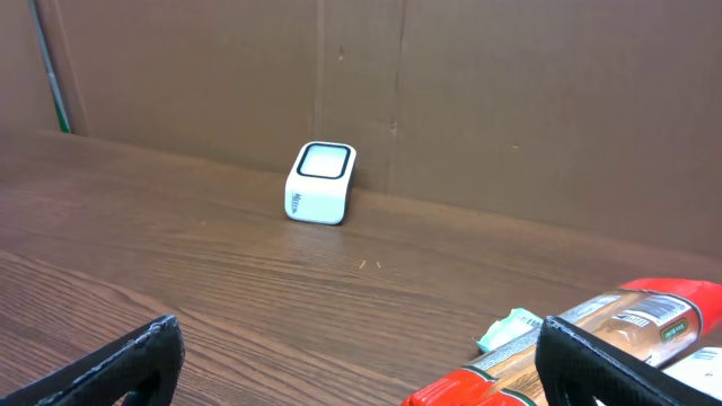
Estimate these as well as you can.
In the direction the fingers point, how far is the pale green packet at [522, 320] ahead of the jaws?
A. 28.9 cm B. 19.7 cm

B

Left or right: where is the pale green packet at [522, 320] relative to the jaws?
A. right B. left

A

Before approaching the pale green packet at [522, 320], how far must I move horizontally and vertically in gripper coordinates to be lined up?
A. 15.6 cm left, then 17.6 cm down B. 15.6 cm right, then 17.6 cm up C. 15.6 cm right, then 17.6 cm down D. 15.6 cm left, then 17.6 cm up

C

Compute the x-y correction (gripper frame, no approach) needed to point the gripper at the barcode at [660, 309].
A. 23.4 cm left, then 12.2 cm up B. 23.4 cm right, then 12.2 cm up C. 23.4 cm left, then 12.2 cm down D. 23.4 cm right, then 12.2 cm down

D

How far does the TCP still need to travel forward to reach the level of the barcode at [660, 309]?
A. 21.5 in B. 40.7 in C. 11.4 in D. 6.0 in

D

